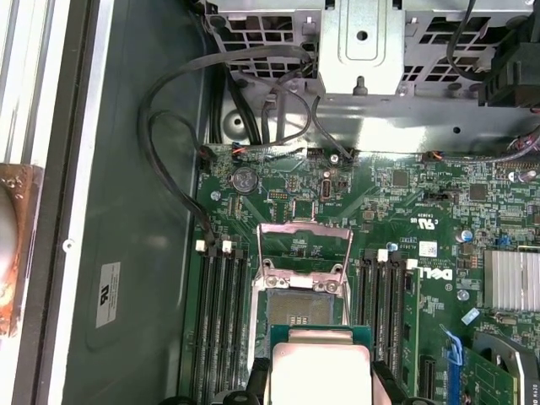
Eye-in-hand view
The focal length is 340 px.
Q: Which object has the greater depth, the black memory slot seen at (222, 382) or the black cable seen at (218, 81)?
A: the black cable
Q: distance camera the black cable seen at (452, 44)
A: 8.3 inches
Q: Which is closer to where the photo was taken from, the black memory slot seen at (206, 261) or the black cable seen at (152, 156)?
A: the black cable
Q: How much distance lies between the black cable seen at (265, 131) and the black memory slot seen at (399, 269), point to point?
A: 6.2 inches
